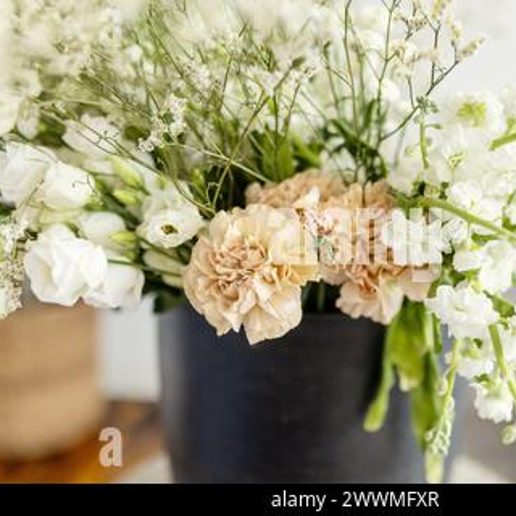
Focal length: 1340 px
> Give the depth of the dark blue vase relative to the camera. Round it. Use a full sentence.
From the lens, the dark blue vase is about 84 centimeters away.
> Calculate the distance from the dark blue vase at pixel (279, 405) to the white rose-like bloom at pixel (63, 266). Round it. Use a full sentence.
Taking depth into account, the dark blue vase at pixel (279, 405) and the white rose-like bloom at pixel (63, 266) are 18 centimeters apart.
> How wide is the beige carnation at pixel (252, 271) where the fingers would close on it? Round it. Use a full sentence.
The beige carnation at pixel (252, 271) is approximately 7 centimeters in width.
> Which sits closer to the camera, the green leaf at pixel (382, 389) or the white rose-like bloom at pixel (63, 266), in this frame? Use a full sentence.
In the comparison between the green leaf at pixel (382, 389) and the white rose-like bloom at pixel (63, 266), the closer to the camera is the white rose-like bloom.
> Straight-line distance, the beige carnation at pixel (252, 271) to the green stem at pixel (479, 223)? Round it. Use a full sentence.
The segment joining the beige carnation at pixel (252, 271) and the green stem at pixel (479, 223) has a length of 13 centimeters.
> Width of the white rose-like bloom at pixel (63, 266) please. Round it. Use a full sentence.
The width of the white rose-like bloom at pixel (63, 266) is 4 centimeters.
